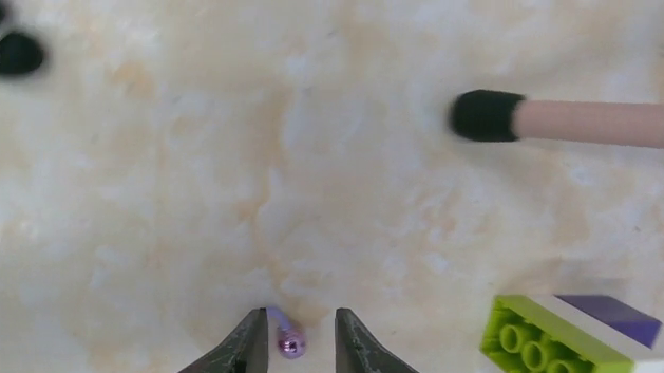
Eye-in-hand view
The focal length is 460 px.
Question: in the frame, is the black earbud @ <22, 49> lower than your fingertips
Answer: No.

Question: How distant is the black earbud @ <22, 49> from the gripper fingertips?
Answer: 117 mm.

